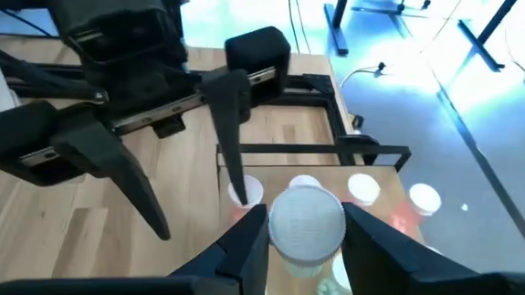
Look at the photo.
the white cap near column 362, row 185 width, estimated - 27 millimetres
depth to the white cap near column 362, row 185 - 242 millimetres
